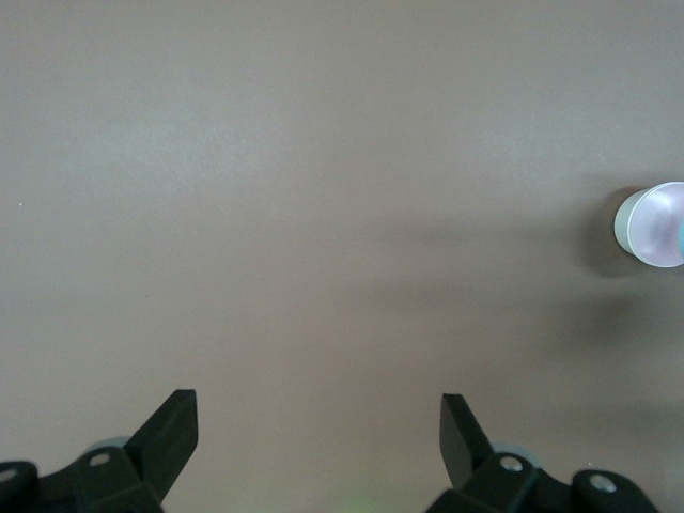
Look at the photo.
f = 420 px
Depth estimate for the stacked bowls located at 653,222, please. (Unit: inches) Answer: Looks like 22.4 in.
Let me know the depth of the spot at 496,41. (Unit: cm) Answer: Maybe 56.5 cm.
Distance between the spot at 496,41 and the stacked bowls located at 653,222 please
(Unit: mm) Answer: roughly 333 mm
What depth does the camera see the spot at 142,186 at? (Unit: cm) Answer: I'd say 57.3 cm.
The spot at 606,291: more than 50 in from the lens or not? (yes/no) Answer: No.
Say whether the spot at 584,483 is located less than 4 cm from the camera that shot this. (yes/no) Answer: No.
